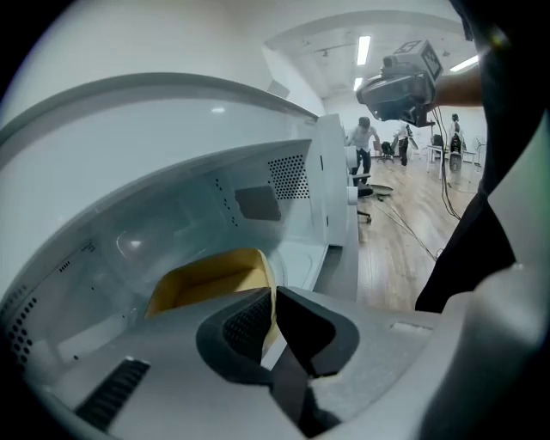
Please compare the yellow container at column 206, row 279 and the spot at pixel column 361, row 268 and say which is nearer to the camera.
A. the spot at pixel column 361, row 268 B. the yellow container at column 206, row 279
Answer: B
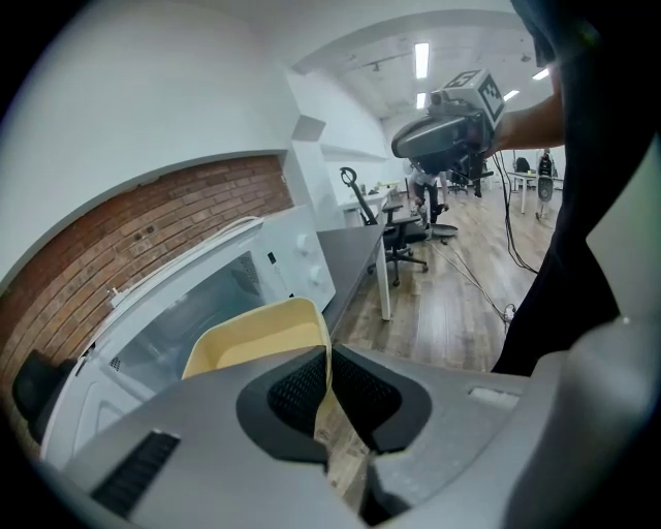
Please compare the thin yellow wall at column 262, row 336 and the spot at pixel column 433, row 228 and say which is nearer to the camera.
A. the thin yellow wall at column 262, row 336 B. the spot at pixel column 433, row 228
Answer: A
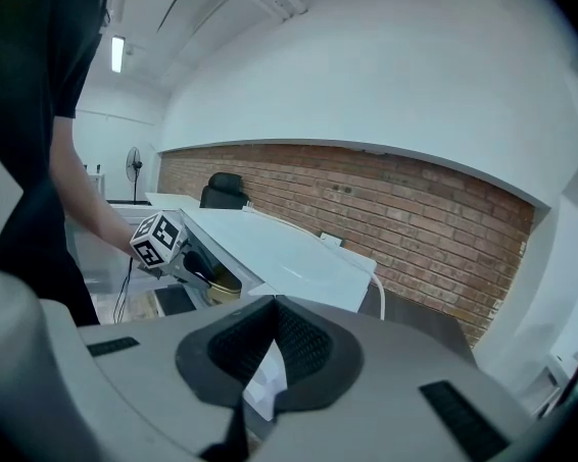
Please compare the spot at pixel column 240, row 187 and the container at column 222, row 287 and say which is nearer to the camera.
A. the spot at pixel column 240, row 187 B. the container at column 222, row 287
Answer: B
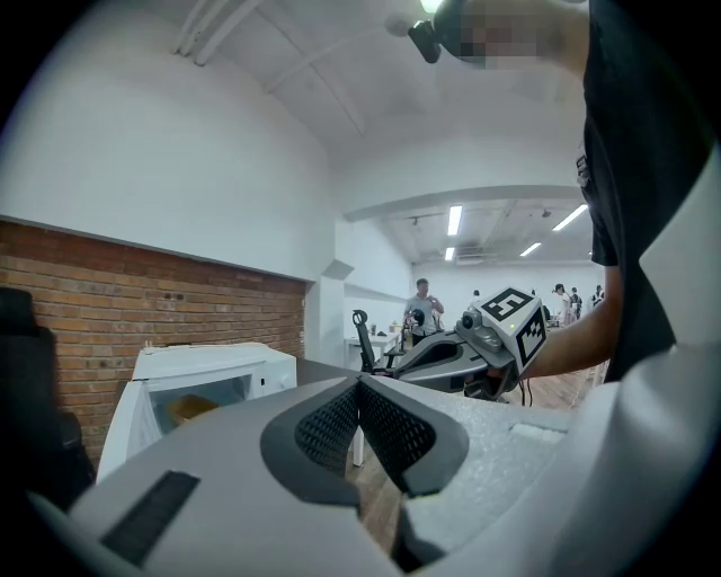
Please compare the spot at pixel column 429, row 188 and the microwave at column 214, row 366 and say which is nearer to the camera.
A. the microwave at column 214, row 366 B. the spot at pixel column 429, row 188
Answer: A
